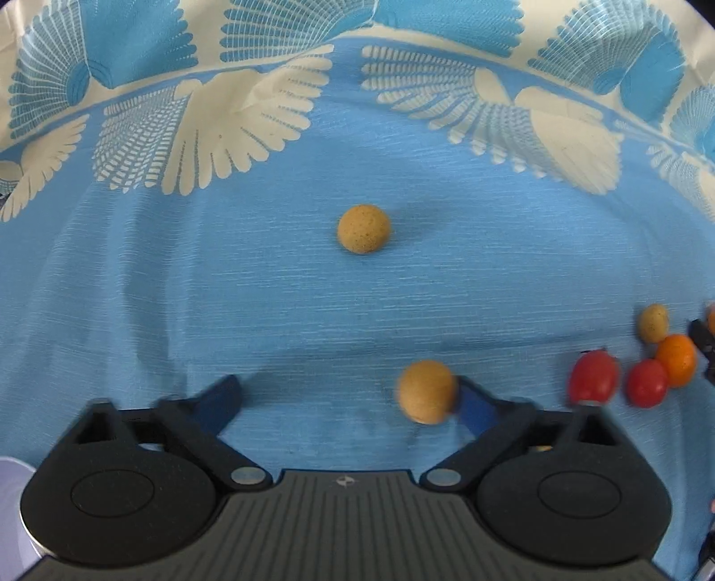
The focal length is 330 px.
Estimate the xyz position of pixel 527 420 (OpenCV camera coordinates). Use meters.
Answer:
(0.051, 0.034, 0.080)

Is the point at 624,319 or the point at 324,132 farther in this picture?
the point at 324,132

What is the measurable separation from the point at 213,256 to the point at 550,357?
0.637ft

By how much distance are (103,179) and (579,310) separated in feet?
1.156

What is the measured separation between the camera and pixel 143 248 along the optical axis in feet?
0.583

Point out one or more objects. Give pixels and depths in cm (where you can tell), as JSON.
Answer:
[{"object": "blurred tan round fruit", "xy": [427, 392], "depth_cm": 13.1}, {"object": "yellowish fruit", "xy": [654, 323]}]

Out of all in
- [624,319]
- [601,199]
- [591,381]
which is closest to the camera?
[591,381]

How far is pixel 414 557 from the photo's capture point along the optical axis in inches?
1.46

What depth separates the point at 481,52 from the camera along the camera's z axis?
0.693 ft

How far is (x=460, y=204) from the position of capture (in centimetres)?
18.9

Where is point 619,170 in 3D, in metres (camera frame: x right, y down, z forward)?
(0.250, -0.119, 0.213)

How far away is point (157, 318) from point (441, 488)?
0.167 m

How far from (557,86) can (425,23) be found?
0.143 m

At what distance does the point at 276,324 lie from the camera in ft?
0.533

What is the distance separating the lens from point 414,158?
0.664ft

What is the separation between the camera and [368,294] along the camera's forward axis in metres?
0.168

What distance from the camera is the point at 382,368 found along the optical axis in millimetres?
153

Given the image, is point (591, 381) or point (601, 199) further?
point (601, 199)
